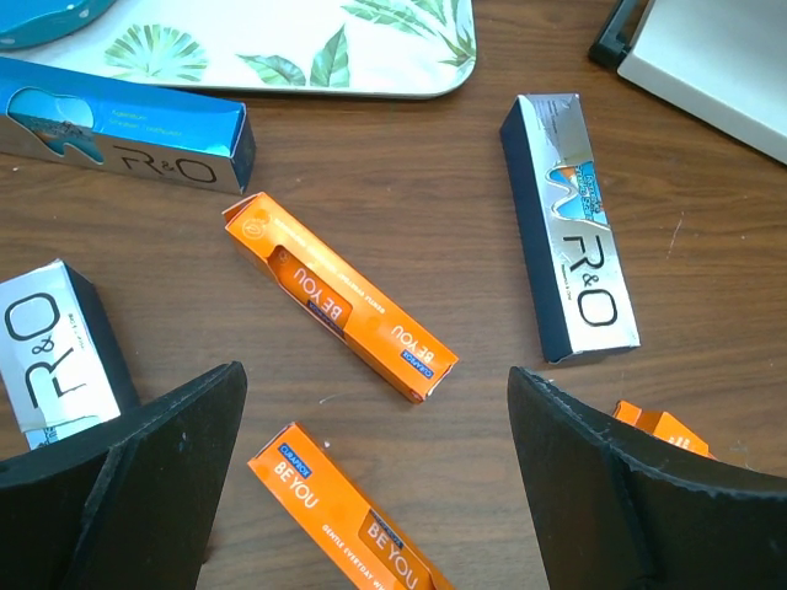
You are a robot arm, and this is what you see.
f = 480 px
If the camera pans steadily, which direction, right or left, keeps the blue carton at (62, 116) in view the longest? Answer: left
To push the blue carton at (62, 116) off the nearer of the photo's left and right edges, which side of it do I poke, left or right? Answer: right
